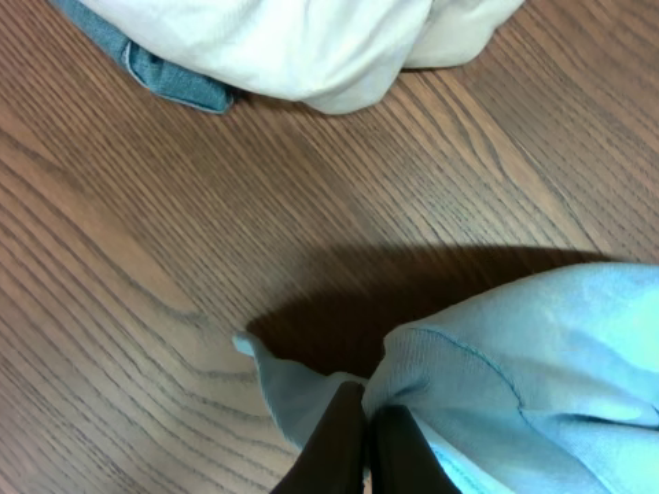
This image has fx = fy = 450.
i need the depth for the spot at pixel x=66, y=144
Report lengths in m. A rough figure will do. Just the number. 0.21
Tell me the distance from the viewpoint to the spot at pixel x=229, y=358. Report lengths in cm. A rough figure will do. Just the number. 21
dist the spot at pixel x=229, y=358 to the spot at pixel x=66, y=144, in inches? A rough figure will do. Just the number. 5
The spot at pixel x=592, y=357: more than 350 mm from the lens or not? No.
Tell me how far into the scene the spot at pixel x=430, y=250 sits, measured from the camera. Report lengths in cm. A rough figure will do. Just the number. 21
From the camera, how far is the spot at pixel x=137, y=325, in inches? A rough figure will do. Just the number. 8
